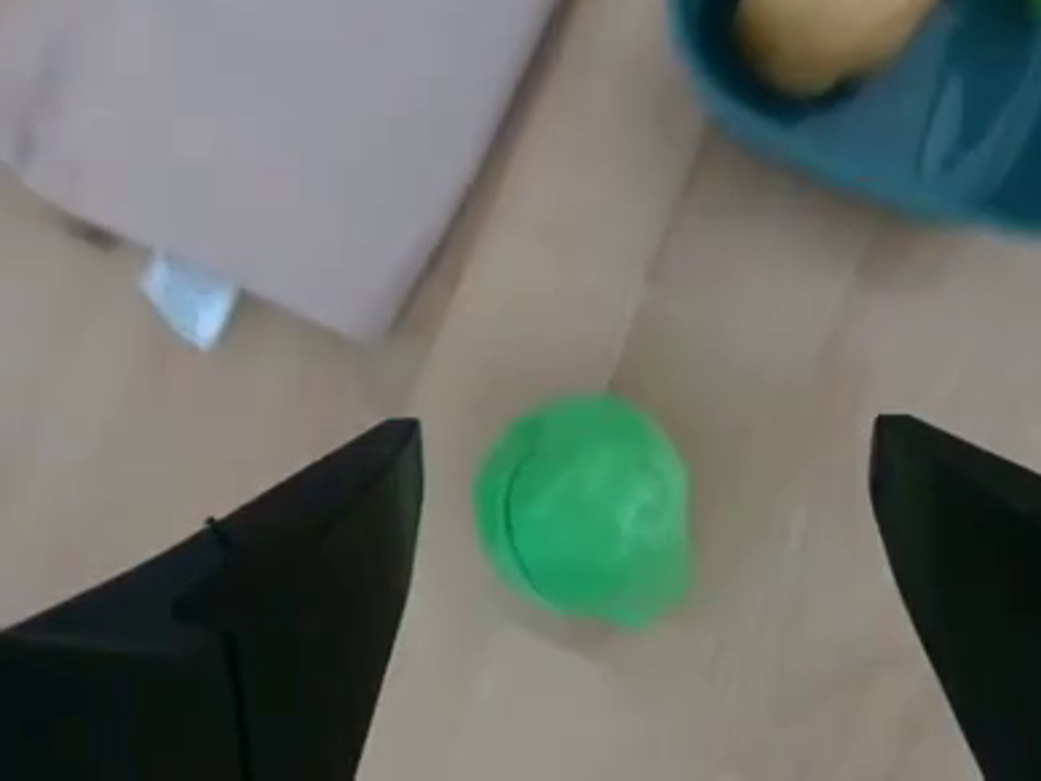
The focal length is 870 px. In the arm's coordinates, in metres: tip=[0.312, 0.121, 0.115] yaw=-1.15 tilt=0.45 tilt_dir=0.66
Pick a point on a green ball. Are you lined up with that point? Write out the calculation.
Green ball: pixel (584, 474)
Where the gripper would land: (650, 412)
Offset right in the picture: about -0.013 m
Offset up in the picture: about -0.012 m
Picture right, in the arm's axes = (cos(yaw), sin(yaw)) = (cos(-1.15), sin(-1.15)) = (0.408, -0.913)
Picture up, in the arm's axes = (-sin(yaw), cos(yaw)) = (0.913, 0.408)
Move = offset right * picture right + offset up * picture up = -0.013 * (0.408, -0.913) + (-0.012) * (0.913, 0.408) = (-0.016, 0.007) m
Goal = tip + move = (0.312, 0.121) + (-0.016, 0.007) = (0.296, 0.128) m
Distance to move = sqrt((-0.016)^2 + 0.007^2) = 0.017 m
Lined up (within 0.02 m)? 0.017 < 0.02, so yes
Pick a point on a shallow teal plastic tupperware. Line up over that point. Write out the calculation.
Shallow teal plastic tupperware: pixel (1023, 129)
Where the gripper would land: (650, 412)
Offset right in the picture: about 0.091 m
Offset up in the picture: about 0.068 m
Picture right, in the arm's axes = (cos(yaw), sin(yaw)) = (cos(-1.15), sin(-1.15)) = (0.408, -0.913)
Picture up, in the arm's axes = (-sin(yaw), cos(yaw)) = (0.913, 0.408)
Move = offset right * picture right + offset up * picture up = 0.091 * (0.408, -0.913) + 0.068 * (0.913, 0.408) = (0.099, -0.055) m
Goal = tip + move = (0.312, 0.121) + (0.099, -0.055) = (0.411, 0.066) m
Distance to move = sqrt(0.099^2 + (-0.055)^2) = 0.113 m
Lined up before the move (within 0.02 m)? 0.113 >= 0.02, so no
